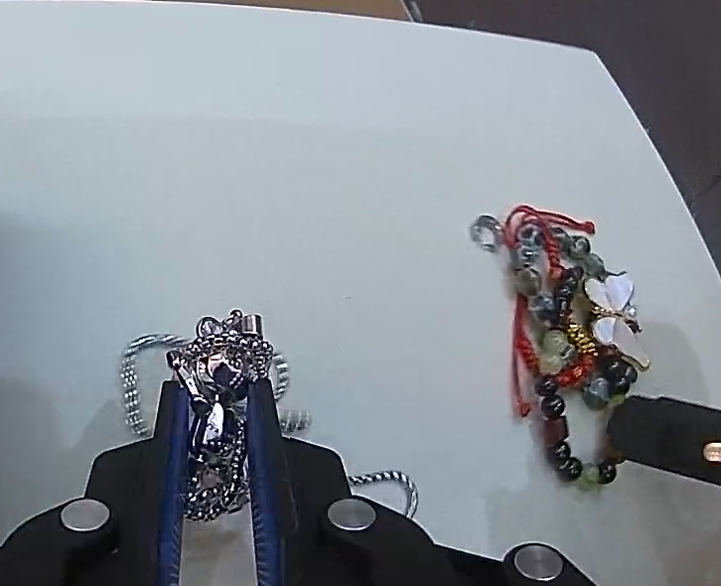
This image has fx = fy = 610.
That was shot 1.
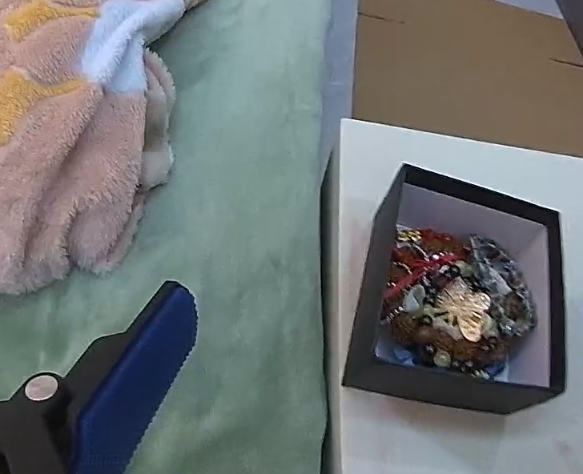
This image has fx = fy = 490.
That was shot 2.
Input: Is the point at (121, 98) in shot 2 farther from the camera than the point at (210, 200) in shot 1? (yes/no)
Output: yes
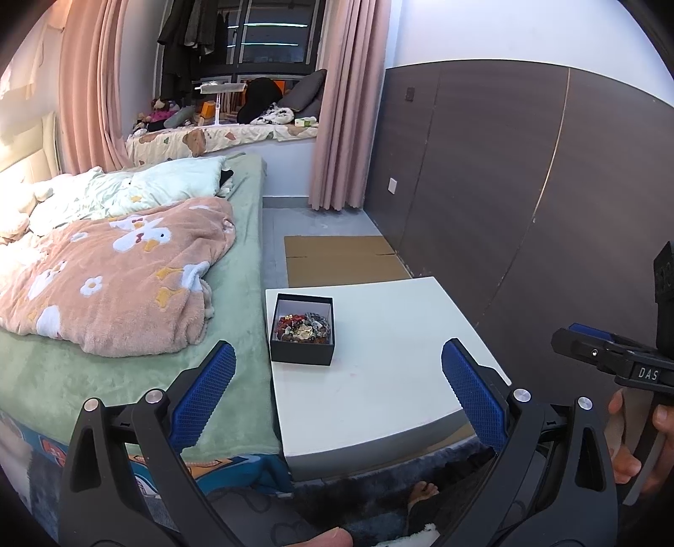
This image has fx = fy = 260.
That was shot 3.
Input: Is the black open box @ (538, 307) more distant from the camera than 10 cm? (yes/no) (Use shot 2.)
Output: yes
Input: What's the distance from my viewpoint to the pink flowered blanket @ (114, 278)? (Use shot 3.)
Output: approx. 40.4 cm
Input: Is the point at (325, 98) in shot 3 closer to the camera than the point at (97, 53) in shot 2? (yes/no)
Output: no
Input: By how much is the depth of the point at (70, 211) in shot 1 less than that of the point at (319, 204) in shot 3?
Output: 174.3 cm
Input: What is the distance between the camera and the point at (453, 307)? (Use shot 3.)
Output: approx. 59.6 cm
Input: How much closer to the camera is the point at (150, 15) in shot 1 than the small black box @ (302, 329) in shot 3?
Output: 25.7 cm
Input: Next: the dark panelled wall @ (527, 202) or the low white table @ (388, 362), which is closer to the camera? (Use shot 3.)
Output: the low white table
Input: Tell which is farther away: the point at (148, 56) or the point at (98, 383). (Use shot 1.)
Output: the point at (148, 56)
